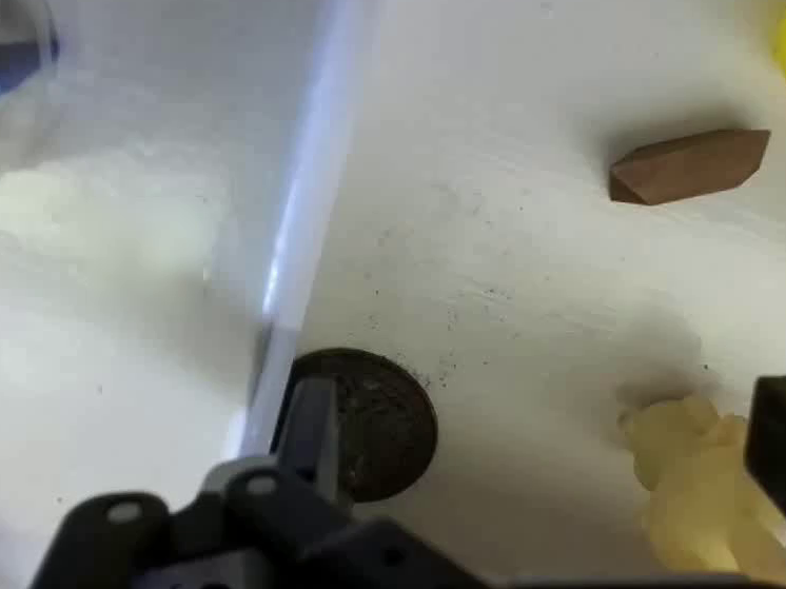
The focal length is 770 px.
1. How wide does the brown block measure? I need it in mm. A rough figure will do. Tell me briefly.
Probably around 26mm.
